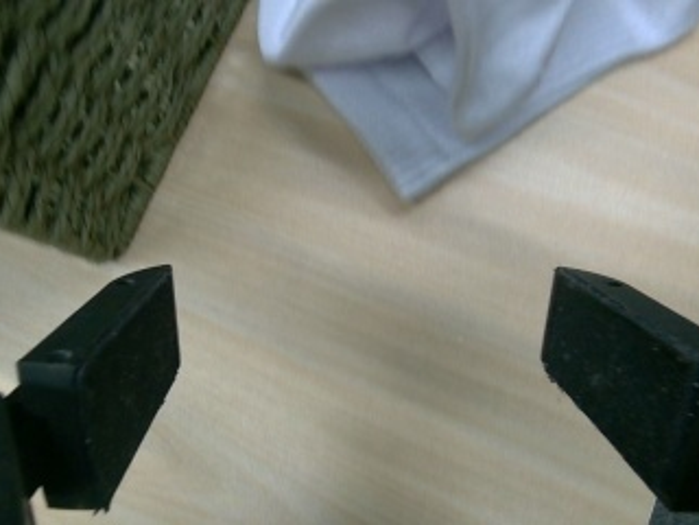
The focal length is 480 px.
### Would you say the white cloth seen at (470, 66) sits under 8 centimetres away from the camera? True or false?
False.

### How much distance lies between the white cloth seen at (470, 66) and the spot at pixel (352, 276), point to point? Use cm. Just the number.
7.2

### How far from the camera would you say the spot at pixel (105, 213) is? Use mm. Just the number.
148

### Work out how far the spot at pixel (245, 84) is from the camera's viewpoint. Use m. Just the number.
0.173

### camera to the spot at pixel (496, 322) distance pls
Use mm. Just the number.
152

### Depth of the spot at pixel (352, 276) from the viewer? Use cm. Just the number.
15.8

